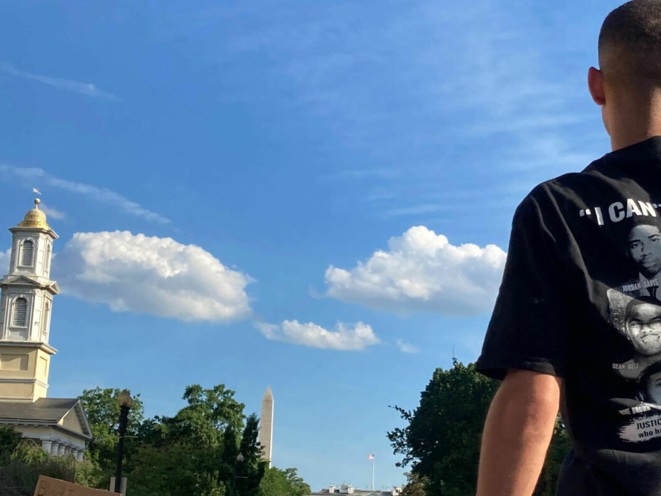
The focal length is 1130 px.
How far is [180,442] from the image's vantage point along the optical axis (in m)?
77.6

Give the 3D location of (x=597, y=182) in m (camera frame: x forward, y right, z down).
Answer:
(2.15, 0.51, -0.13)

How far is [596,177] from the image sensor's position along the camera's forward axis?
7.07 feet

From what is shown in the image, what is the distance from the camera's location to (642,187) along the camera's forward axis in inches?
84.9

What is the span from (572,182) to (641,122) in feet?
0.86

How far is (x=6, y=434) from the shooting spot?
66996 mm

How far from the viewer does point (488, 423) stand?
6.52ft

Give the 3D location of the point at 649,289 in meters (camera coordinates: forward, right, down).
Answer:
(2.07, 0.59, 0.08)

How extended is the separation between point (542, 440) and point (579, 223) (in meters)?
0.42

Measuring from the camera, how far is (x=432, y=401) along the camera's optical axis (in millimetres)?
73419

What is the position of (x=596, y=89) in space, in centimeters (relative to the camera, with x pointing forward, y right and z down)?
(242, 57, -34)

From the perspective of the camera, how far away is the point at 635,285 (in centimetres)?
207

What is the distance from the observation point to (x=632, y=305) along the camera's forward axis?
2054 millimetres

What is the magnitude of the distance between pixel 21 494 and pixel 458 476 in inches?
1008

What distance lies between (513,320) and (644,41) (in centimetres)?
69

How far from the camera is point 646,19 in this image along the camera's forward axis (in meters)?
2.32

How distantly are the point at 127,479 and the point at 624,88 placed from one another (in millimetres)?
57924

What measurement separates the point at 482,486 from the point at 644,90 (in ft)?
2.94
